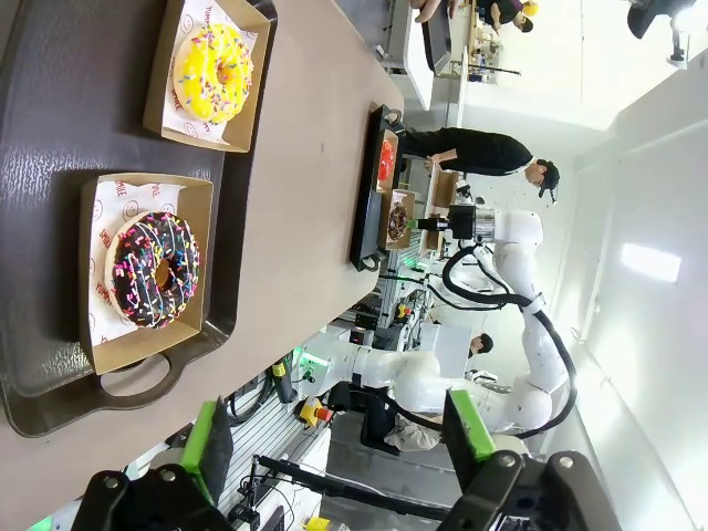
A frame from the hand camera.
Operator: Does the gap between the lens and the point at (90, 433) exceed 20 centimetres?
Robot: yes
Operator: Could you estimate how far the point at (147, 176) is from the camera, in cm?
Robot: 27.7 centimetres from the camera.
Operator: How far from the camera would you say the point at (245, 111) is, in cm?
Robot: Approximately 37.6 centimetres.
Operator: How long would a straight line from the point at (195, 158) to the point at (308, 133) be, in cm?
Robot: Roughly 27.1 centimetres.
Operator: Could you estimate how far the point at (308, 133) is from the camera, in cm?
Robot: The camera is 59.4 centimetres from the point at (308, 133).
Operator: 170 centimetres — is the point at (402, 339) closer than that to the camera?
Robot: no
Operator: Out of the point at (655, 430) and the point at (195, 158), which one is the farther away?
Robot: The point at (655, 430) is the more distant one.
